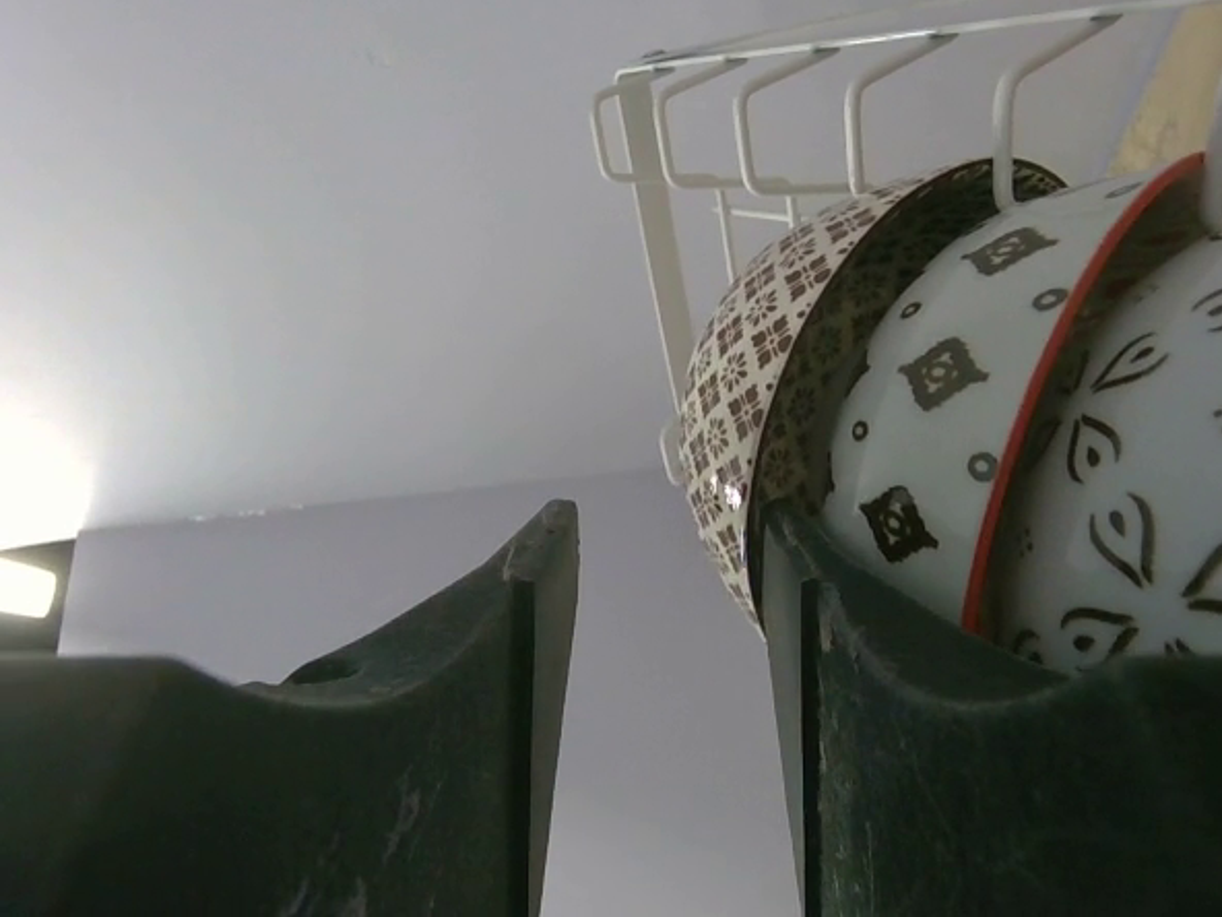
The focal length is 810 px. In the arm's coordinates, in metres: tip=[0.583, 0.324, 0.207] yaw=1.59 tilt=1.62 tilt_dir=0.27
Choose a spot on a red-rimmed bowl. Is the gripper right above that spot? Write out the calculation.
Red-rimmed bowl: at (1177, 484)
Where the gripper would land: (708, 515)
Error right in the image ≈ -0.051 m (measured in the arm's xy plane; from this camera angle, the point appears right of the landing spot)
Error up in the image ≈ 0.017 m
Image right, in the arm's axes = (cos(yaw), sin(yaw)) = (cos(1.59), sin(1.59)) = (-0.019, 1.000)
Image up, in the arm's axes = (-sin(yaw), cos(yaw)) = (-1.000, -0.019)
Move = error right * image right + error up * image up = -0.051 * (-0.019, 1.000) + 0.017 * (-1.000, -0.019) = (-0.016, -0.051) m
Goal = tip + move = (0.583, 0.324) + (-0.016, -0.051) = (0.567, 0.273) m
Length of the move = sqrt((-0.016)^2 + (-0.051)^2) = 0.053 m
Lined up (within 0.02 m)? 0.053 >= 0.02, so no
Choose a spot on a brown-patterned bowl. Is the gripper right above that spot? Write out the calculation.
Brown-patterned bowl: at (768, 360)
Where the gripper would land: (708, 515)
Error right in the image ≈ -0.020 m (measured in the arm's xy plane; from this camera angle, the point appears right of the landing spot)
Error up in the image ≈ -0.020 m (measured in the arm's xy plane; from this camera angle, the point appears above the landing spot)
Image right, in the arm's axes = (cos(yaw), sin(yaw)) = (cos(1.59), sin(1.59)) = (-0.019, 1.000)
Image up, in the arm's axes = (-sin(yaw), cos(yaw)) = (-1.000, -0.019)
Move = error right * image right + error up * image up = -0.020 * (-0.019, 1.000) + (-0.020) * (-1.000, -0.019) = (0.020, -0.020) m
Goal = tip + move = (0.583, 0.324) + (0.020, -0.020) = (0.603, 0.304) m
Length of the move = sqrt(0.020^2 + (-0.020)^2) = 0.028 m
Lined up (within 0.02 m)? 0.028 >= 0.02, so no
